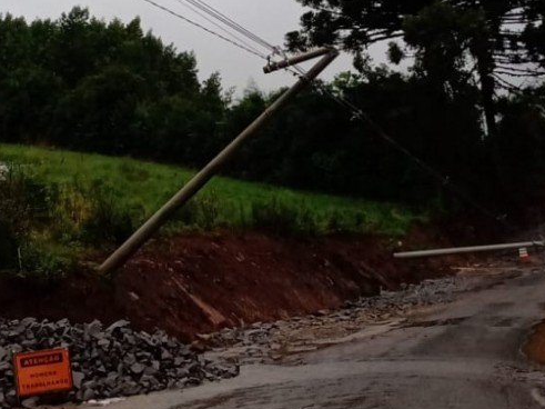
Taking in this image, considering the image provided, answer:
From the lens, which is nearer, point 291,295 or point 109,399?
point 109,399

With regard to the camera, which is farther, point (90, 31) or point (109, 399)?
point (90, 31)

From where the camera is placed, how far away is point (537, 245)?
82.5ft

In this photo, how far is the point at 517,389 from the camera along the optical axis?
45.6 feet

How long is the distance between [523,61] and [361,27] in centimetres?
903

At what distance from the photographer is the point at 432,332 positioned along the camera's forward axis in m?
22.8

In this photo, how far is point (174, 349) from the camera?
1817 cm

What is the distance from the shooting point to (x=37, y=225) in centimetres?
2446

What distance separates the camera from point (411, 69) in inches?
1914

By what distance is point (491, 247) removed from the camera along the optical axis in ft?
85.7

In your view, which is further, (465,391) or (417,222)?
(417,222)

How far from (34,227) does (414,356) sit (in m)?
11.5

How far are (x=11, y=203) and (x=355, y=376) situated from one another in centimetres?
962

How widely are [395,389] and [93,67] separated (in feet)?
199

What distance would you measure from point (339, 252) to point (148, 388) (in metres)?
22.5

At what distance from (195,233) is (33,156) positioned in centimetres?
1620

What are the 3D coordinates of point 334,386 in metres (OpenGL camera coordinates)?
(1.06, -3.12, -14.90)

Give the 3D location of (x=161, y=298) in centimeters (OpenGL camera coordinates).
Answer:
(-319, -270, -2471)

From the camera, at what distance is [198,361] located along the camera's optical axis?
17740 millimetres

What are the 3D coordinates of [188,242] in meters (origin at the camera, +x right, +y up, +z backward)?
(-2.88, -1.31, -29.41)

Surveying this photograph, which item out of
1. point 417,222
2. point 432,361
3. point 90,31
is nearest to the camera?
point 432,361

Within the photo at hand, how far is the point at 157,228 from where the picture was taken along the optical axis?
21.5 m

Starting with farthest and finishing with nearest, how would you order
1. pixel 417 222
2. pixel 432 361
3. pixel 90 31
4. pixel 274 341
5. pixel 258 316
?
pixel 90 31 > pixel 417 222 > pixel 258 316 > pixel 274 341 > pixel 432 361
